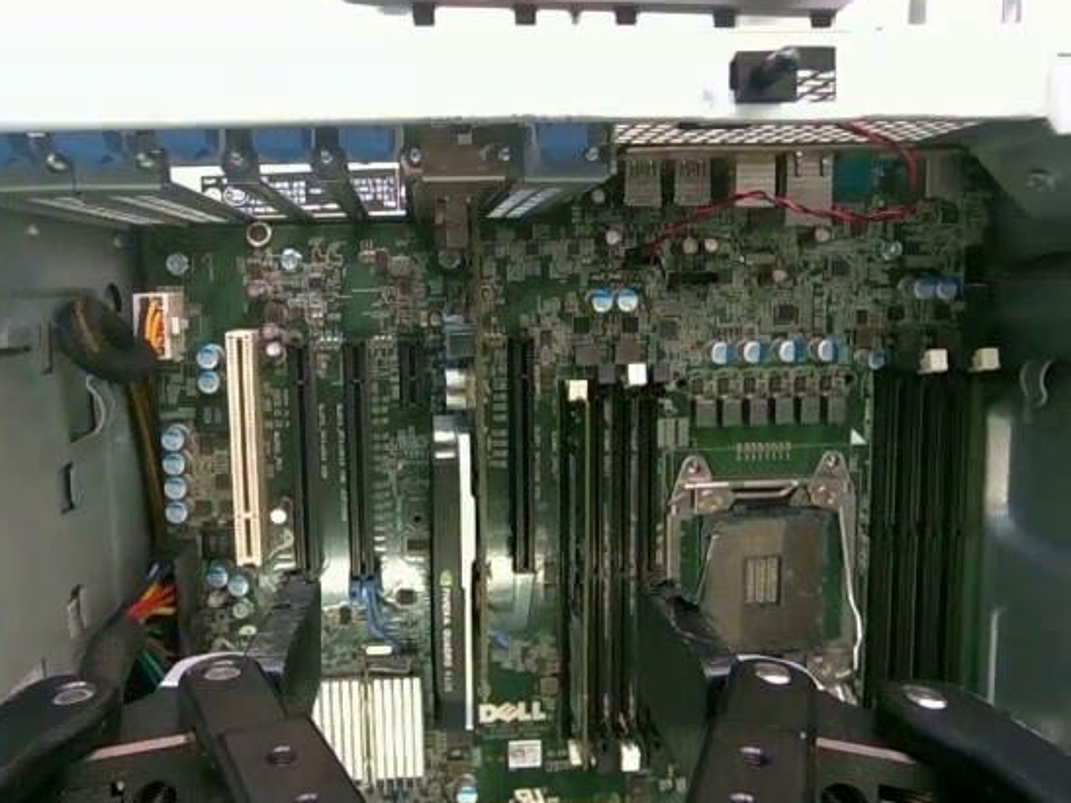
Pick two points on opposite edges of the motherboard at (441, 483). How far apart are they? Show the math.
Physical span ≈ 27.4 cm
Opposite edges: (165, 487), (874, 479)
Span in pixels = √((874 − 165)² + (487 − 479)²) = 709 px
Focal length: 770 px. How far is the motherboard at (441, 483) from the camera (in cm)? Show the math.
Depth = focal length × physical span ÷ span in pixels = 770 × 27.4 ÷ 709 = 29.8 cm
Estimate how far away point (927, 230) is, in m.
0.296
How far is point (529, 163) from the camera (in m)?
0.179
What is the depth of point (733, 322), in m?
0.294
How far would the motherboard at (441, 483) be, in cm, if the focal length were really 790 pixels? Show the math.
Depth = focal length × physical span ÷ span in pixels = 790 × 27.4 ÷ 709 = 30.5 cm
